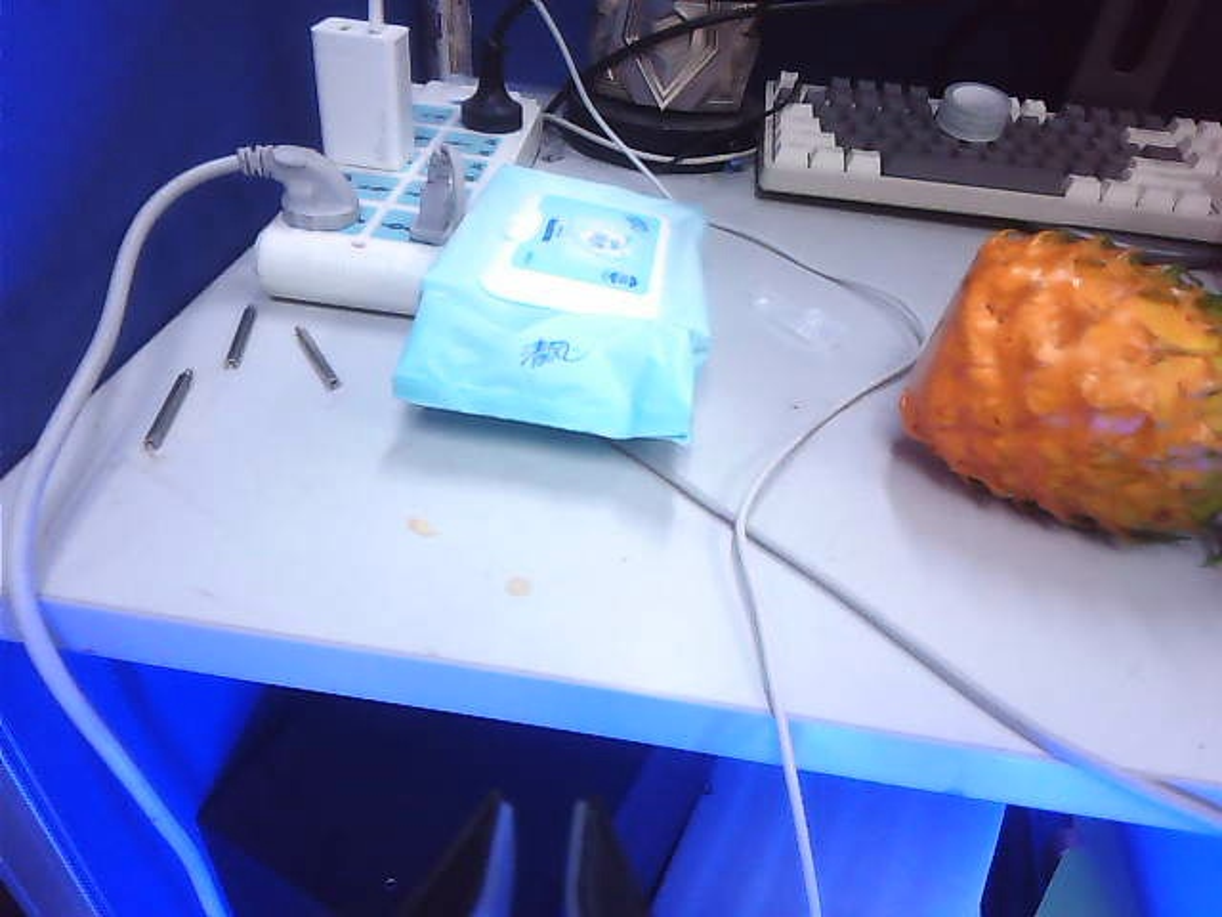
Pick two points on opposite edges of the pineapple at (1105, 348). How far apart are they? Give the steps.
True size ≈ 9.9 cm
Edges: (1041, 511), (1141, 260)
Apparent size = √((1141 − 1041)² + (511 − 260)²) = 270 px
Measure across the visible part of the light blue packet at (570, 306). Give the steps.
True size ≈ 11.9 cm
Edges: (427, 278), (708, 334)
Apparent size = √((708 − 427)² + (334 − 278)²) = 287 px
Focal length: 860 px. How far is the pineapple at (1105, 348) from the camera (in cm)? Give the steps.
Distance = focal length × true size / apparent size = 860 × 9.9 / 270 = 31.5 cm
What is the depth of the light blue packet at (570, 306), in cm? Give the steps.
Distance = focal length × true size / apparent size = 860 × 11.9 / 287 = 35.7 cm
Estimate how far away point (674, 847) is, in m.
0.864
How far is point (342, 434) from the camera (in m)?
0.367
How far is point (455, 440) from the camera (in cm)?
37.0
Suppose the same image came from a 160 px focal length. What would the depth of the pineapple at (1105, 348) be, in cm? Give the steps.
Distance = focal length × true size / apparent size = 160 × 9.9 / 270 = 5.9 cm
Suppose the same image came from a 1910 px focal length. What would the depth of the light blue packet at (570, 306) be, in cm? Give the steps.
Distance = focal length × true size / apparent size = 1910 × 11.9 / 287 = 79.2 cm
